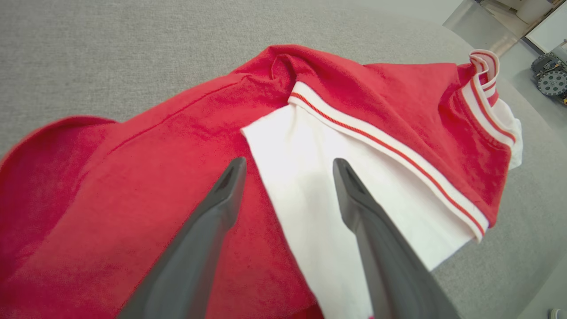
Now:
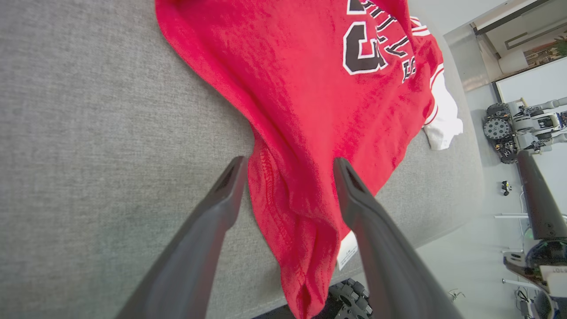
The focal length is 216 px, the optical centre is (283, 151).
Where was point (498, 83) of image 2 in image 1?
[528, 36]
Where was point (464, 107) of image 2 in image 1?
[509, 90]
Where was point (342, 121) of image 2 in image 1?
hidden
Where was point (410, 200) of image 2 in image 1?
[497, 253]
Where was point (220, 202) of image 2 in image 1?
on the gripper
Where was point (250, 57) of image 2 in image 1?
hidden
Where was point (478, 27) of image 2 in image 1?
out of view
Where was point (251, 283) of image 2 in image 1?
out of view
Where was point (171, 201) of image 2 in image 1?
out of view
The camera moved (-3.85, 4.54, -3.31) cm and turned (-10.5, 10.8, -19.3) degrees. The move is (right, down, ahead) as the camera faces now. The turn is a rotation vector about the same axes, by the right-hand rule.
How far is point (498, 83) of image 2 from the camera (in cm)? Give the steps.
Same point in image 1: (528, 36)
Lens distortion: too large to triangulate
Depth by eye ≈ 294.8 cm
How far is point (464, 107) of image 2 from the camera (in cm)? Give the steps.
Same point in image 1: (509, 90)
Lens distortion: too large to triangulate
Depth by eye ≈ 48.7 cm
